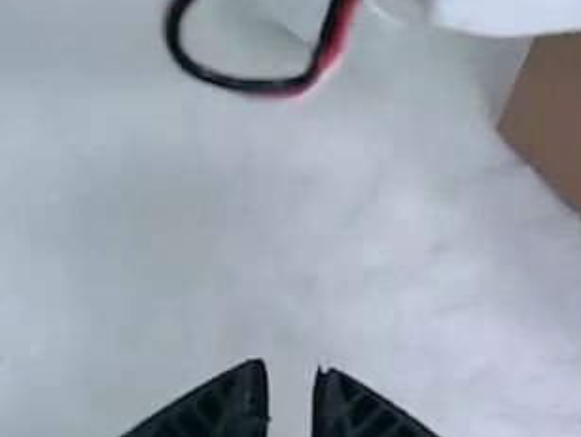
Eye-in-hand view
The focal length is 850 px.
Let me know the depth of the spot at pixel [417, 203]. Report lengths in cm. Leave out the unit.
23.7
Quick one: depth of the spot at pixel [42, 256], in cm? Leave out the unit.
22.2
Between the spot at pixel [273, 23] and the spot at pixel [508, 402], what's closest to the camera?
spot at pixel [508, 402]
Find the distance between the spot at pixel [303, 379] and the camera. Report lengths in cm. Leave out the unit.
20.7
